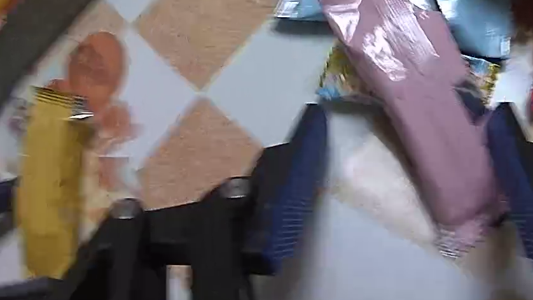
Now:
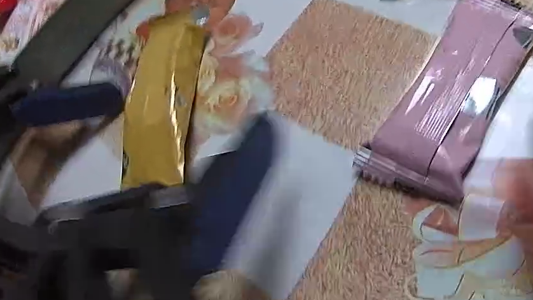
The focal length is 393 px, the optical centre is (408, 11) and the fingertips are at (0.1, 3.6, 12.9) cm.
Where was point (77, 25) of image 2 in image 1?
out of view
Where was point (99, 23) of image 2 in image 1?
[11, 76]
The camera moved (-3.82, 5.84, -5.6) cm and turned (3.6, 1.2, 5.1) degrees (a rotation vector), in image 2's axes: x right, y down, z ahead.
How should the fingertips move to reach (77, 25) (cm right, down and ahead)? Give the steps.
Same point in image 1: out of view, so can't triangulate
Estimated depth ~ 16.5 cm
Right of the camera ~ -18.9 cm
Down from the camera ~ 0.8 cm
From the fingertips = (right, down, depth) - fingertips = (-18.9, 0.8, 16.5) - (0.1, 3.6, 12.9) = (-19.0, -2.8, 3.6) cm
Is that point where the fingertips would close? no
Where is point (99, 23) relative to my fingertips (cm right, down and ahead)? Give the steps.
Same point in image 1: (11, 76)
Lens distortion: too large to triangulate
Estimated depth ~ 17.9 cm
Right of the camera ~ -18.2 cm
Down from the camera ~ 0.7 cm
From the fingertips = (right, down, depth) - fingertips = (-18.2, 0.7, 17.9) - (0.1, 3.6, 12.9) = (-18.3, -2.9, 5.0) cm
Is that point where the fingertips would close? no
